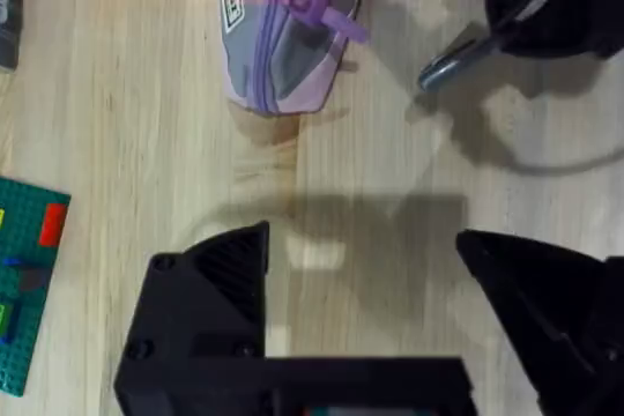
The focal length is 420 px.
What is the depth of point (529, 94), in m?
0.278
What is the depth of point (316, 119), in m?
0.300
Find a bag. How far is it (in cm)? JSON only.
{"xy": [284, 35], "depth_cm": 22.9}
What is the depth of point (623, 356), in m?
0.133
